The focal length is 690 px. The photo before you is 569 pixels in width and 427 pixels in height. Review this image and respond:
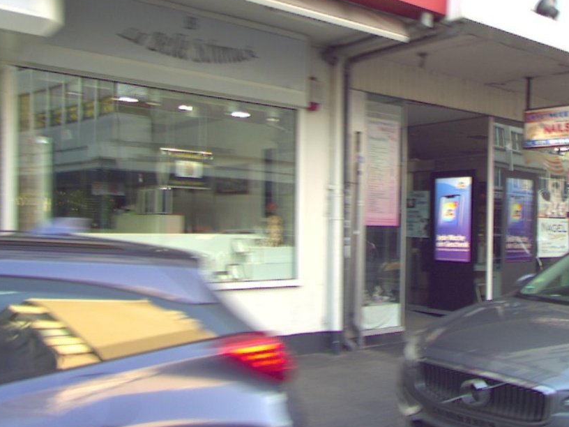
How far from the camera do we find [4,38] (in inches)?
205

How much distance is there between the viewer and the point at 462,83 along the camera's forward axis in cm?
920

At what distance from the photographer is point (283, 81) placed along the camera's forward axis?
7.22 meters

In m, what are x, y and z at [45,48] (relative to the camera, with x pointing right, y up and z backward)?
(-1.93, 1.29, -5.80)

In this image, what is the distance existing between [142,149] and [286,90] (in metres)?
4.35

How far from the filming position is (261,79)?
702cm

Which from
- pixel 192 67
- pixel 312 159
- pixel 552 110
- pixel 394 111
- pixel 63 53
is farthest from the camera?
pixel 394 111

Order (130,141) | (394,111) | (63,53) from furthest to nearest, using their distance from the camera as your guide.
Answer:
(130,141)
(394,111)
(63,53)

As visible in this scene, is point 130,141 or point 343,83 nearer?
point 343,83

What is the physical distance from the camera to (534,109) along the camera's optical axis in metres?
8.80

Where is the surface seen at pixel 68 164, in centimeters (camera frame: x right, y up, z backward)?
(-434, 96, -1439)

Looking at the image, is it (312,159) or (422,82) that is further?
(422,82)

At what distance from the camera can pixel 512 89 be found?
9.83 m

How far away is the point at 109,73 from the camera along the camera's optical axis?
625 cm

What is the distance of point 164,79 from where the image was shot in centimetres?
649

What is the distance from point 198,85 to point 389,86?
2682 millimetres

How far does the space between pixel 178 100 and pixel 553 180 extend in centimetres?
633

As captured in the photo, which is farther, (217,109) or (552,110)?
(552,110)

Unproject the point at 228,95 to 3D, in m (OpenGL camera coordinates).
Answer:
(-0.55, 1.14, -7.04)

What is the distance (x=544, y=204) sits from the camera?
10.5 metres

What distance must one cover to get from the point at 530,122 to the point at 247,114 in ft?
12.1

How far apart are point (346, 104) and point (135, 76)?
8.30 feet

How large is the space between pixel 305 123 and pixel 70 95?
245cm
